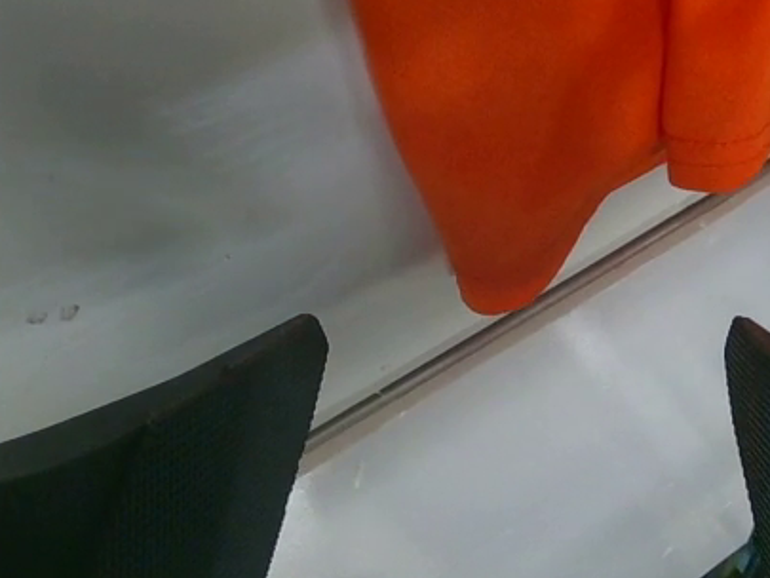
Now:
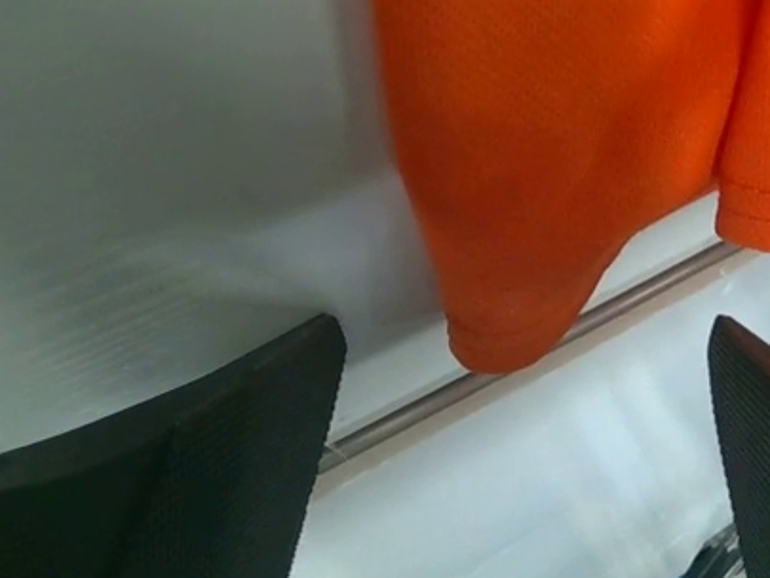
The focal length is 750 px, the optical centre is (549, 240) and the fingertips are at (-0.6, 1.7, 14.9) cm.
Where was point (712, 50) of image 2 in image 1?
[638, 32]
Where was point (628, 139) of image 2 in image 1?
[579, 112]
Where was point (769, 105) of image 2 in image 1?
[689, 72]
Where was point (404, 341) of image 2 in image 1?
[426, 291]
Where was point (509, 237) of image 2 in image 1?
[493, 195]
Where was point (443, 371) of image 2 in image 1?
[466, 320]
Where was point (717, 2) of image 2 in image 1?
out of view
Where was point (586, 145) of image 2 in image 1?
[544, 117]
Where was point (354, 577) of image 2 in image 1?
[401, 527]
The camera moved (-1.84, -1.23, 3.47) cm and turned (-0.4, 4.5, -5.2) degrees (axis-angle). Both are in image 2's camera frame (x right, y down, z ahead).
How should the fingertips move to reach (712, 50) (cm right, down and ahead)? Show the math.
Same point in image 1: (638, 32)
Lens distortion: small
With the camera's turn undone = (638, 32) rotated by (0.4, -4.5, 5.2) degrees = (597, 34)
Parallax in x = 597 - 712 = -115 px
Pixels from centre = 597 - 549 = 48 px
Depth = (focal length * move right - pixels from centre * move ahead) / parallax = (750 * (-1.84) - 48 * 3.47) / (-115) = (-1380 - 166.56) / (-115) = -1546.56 / (-115) = 13.4 cm
Right of the camera = (x - centre x) * depth / focal length = (712 - 549) * 13.4 / 750 = 2.9 cm
Down from the camera = (y - centre y) * depth / focal length = (50 - 240) * 13.4 / 750 = -3.4 cm
Offset = (right, down, depth) - fingertips = (2.9, -3.4, 13.4) - (-0.6, 1.7, 14.9) = (3.5, -5.1, -1.5) cm
Between the fingers? no
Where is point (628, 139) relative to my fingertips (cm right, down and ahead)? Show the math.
Same point in image 1: (579, 112)
Lens distortion: small
With the camera's turn undone = (579, 112) rotated by (0.4, -4.5, 5.2) degrees = (532, 107)
Parallax in x = 532 - 628 = -96 px
Pixels from centre = 532 - 549 = -17 px
Depth = (focal length * move right - pixels from centre * move ahead) / parallax = (750 * (-1.84) - (-17) * 3.47) / (-96) = (-1380 - (-58.99)) / (-96) = -1321.01 / (-96) = 13.8 cm
Right of the camera = (x - centre x) * depth / focal length = (628 - 549) * 13.8 / 750 = 1.5 cm
Down from the camera = (y - centre y) * depth / focal length = (139 - 240) * 13.8 / 750 = -1.9 cm
Offset = (right, down, depth) - fingertips = (1.5, -1.9, 13.8) - (-0.6, 1.7, 14.9) = (2.1, -3.6, -1.1) cm
Between the fingers? no
